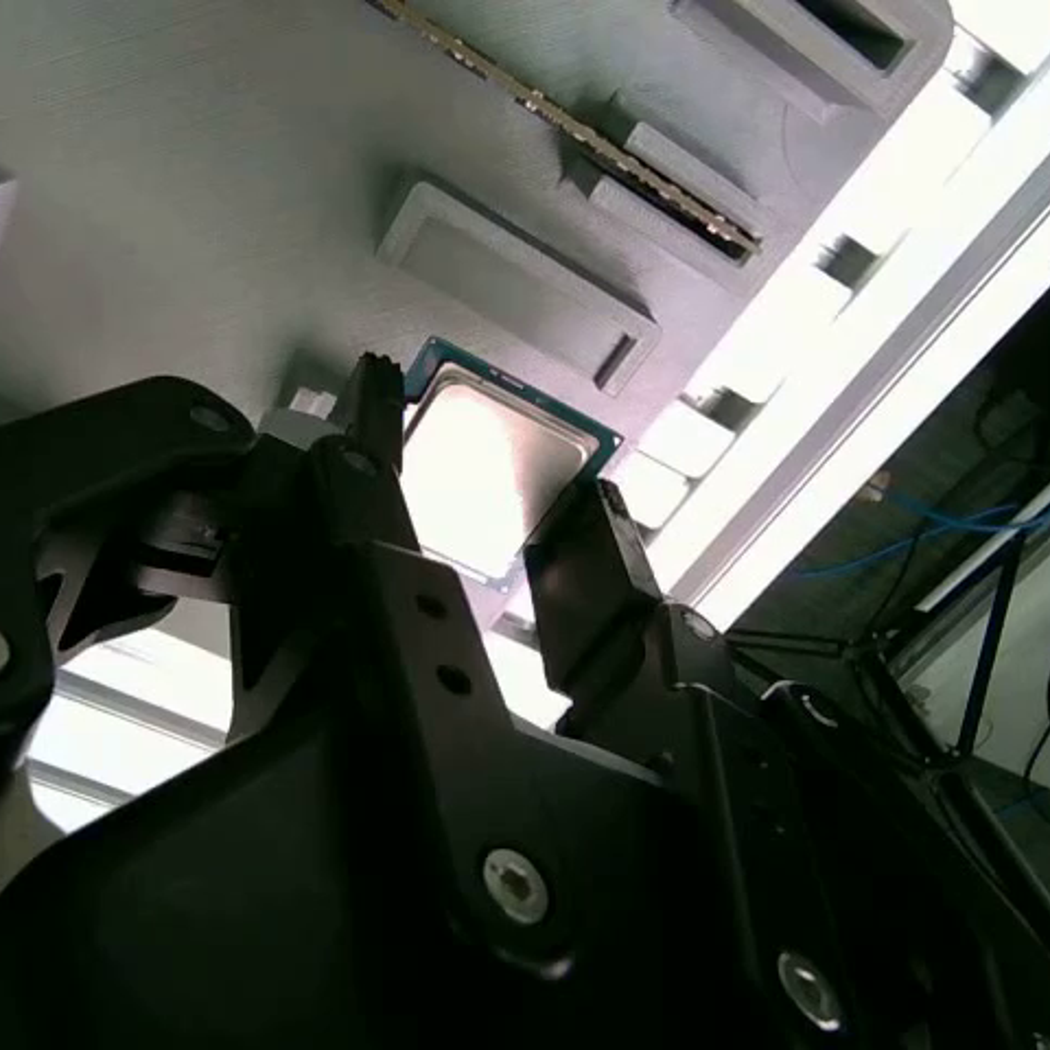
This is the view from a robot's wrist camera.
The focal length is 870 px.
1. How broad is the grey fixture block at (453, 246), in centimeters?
1.8
